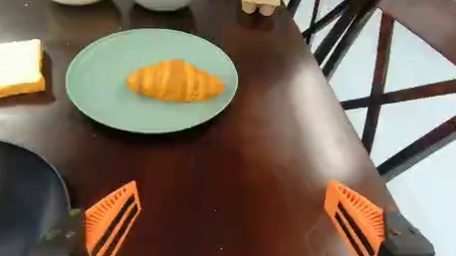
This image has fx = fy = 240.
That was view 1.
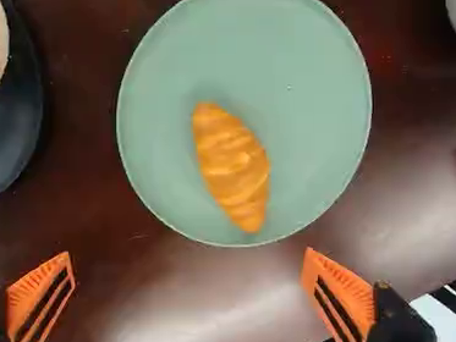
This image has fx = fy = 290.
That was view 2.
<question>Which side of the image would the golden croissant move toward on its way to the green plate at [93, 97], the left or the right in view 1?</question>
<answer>left</answer>
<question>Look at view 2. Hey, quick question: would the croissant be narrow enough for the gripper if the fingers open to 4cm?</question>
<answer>nope</answer>
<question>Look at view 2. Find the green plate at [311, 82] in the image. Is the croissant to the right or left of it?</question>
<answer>left</answer>
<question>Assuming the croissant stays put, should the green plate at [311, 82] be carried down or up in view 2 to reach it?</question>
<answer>down</answer>
